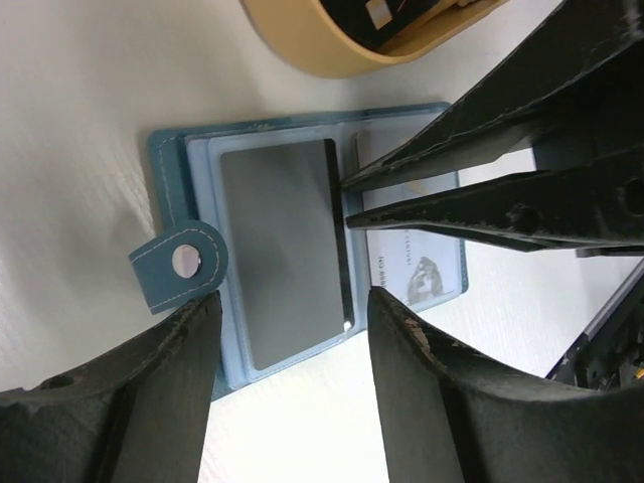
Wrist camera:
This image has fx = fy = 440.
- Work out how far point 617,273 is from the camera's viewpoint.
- 15.1 inches
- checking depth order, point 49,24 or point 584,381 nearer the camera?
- point 49,24
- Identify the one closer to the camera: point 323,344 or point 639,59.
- point 639,59
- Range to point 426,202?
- 6.0 inches
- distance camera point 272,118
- 6.7 inches
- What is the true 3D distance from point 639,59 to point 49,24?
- 6.2 inches
